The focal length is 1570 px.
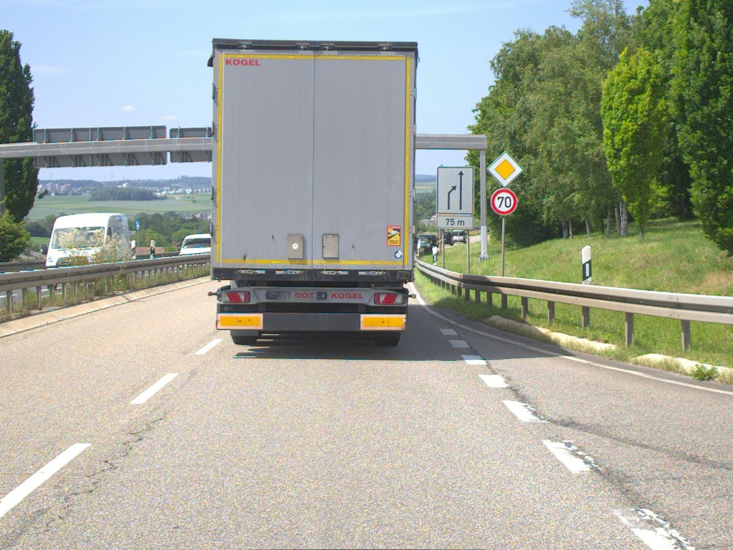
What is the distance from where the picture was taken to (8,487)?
9731 millimetres

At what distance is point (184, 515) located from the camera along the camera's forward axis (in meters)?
8.75

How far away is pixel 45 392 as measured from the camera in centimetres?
1558

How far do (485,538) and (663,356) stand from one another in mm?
11368

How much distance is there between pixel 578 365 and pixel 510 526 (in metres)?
11.0

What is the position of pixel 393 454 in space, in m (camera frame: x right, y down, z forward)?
(0.20, 1.29, 11.37)

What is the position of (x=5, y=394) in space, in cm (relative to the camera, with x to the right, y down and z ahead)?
(-353, 116, 1533)

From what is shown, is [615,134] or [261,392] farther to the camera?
[615,134]

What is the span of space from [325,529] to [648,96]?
4544 cm

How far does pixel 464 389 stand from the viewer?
16351 mm

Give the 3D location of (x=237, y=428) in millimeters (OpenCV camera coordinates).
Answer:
(-1052, 1243, 12776)

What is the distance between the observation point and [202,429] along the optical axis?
41.5ft

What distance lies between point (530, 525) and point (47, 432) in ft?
16.7

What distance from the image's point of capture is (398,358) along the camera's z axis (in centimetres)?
2020

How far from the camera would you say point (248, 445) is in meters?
11.7

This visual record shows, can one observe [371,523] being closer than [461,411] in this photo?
Yes

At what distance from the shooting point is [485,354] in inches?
844

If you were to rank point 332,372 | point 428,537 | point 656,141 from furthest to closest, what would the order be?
point 656,141
point 332,372
point 428,537

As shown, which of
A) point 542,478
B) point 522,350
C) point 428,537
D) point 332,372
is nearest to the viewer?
point 428,537

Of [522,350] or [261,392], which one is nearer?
[261,392]

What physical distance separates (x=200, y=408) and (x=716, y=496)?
19.4 ft

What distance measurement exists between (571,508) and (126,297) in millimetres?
27466

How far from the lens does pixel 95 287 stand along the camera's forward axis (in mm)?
37005
